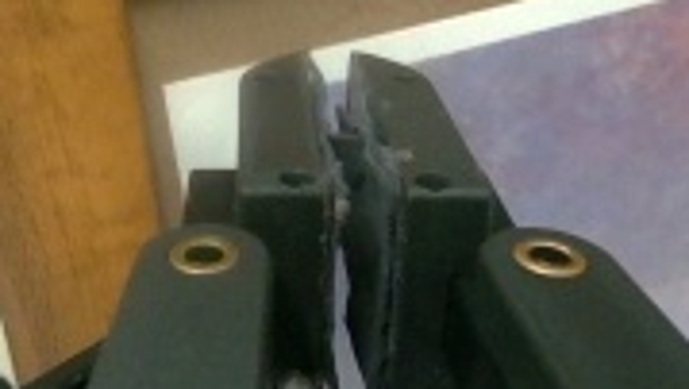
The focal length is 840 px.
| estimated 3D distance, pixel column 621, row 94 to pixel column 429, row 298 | 6.4 cm. |
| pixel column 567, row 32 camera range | 11.9 cm. |
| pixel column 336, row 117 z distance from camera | 10.4 cm. |
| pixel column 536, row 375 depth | 6.5 cm. |
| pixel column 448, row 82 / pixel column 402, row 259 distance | 4.0 cm. |
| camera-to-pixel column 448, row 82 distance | 11.3 cm. |
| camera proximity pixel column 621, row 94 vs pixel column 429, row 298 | Pixel column 429, row 298. |
